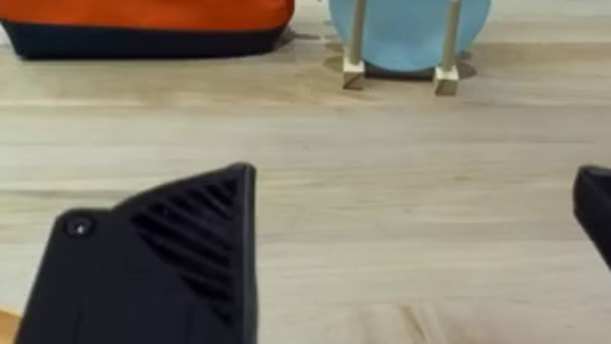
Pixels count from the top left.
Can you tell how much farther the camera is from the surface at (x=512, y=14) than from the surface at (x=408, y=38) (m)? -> About 0.116 m.
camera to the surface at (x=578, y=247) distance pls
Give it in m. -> About 0.426 m.
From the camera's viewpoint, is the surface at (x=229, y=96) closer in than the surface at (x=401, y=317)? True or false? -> False.
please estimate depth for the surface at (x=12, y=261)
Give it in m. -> About 0.397 m.
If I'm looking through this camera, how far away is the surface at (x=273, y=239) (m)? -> About 0.420 m.
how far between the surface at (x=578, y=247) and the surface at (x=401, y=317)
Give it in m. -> About 0.119 m.
